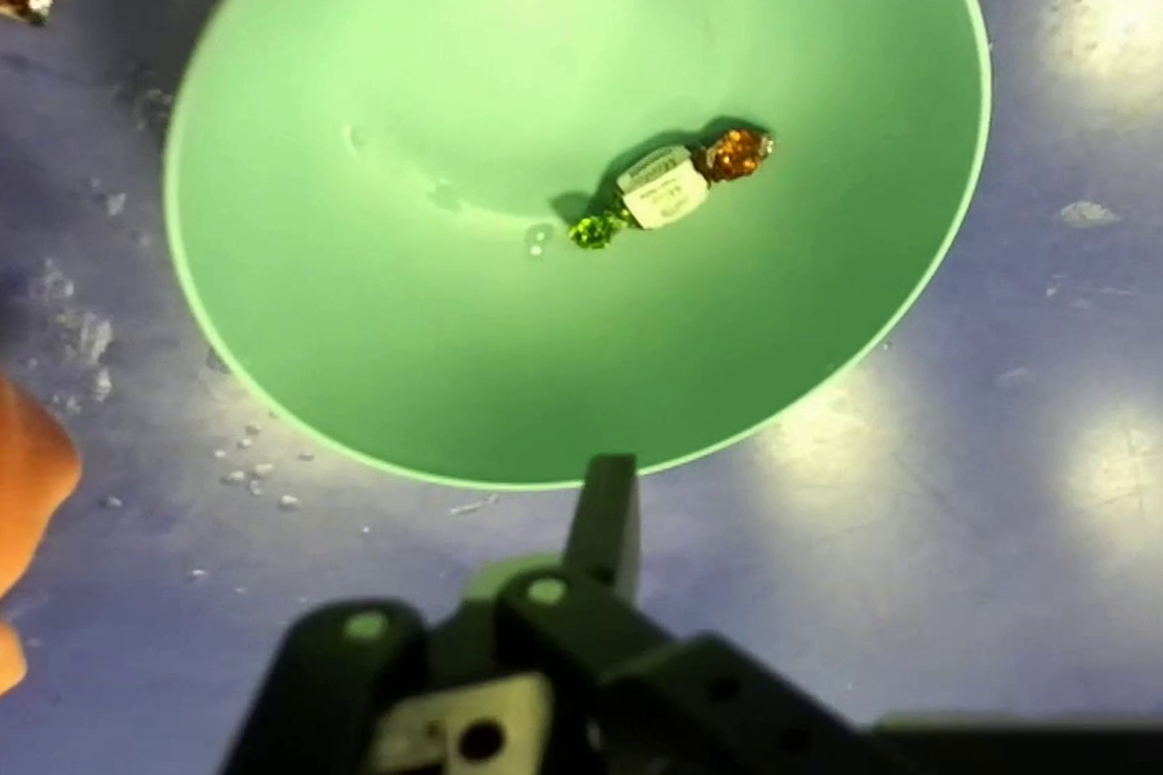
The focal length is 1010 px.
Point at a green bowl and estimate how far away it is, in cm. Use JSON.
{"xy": [480, 32], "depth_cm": 23.8}
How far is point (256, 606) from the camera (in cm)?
37.7
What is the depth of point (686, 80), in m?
0.264
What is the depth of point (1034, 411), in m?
0.437
